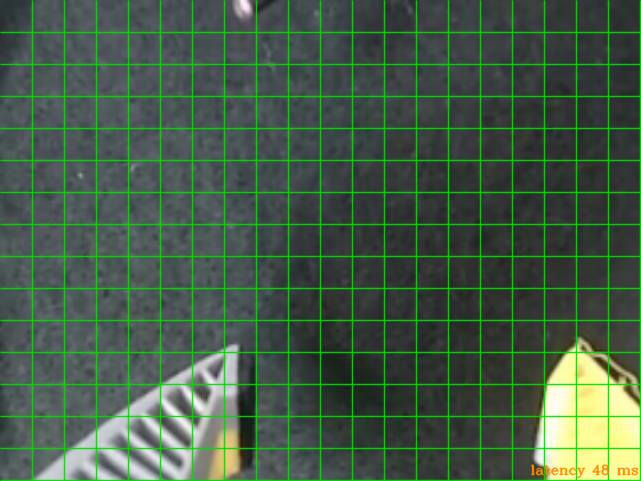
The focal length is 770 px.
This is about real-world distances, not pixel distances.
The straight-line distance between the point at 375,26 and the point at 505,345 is 0.059m.
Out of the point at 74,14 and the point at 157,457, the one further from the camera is the point at 74,14.
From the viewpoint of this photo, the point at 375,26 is 0.134m away.
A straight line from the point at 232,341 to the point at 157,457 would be 0.050m long.
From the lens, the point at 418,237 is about 0.133m away.
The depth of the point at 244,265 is 0.142m.
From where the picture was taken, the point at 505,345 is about 0.130m away.
